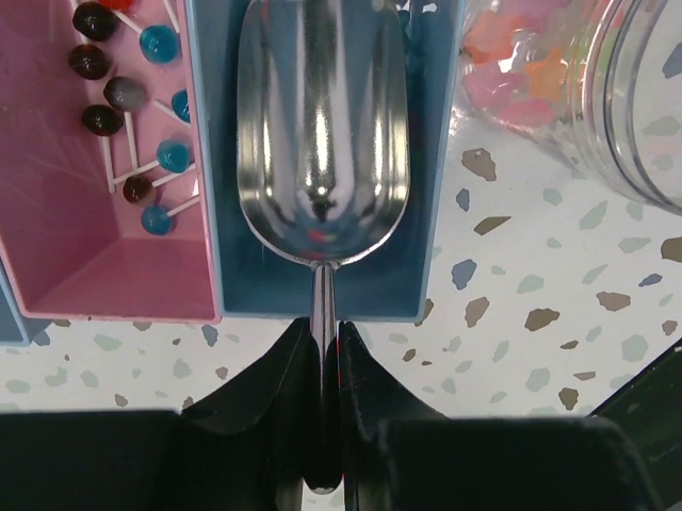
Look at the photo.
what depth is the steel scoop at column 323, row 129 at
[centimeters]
Somewhere near 12.8 cm.

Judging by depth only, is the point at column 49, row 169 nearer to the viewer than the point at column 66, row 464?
no

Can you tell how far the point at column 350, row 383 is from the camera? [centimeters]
It's about 9.2 cm away.

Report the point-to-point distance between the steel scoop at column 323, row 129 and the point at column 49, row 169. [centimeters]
Approximately 10.4 cm.

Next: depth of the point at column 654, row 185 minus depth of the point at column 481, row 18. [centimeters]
About -8.7 cm.

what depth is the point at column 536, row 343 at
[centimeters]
Close to 24.5 cm.

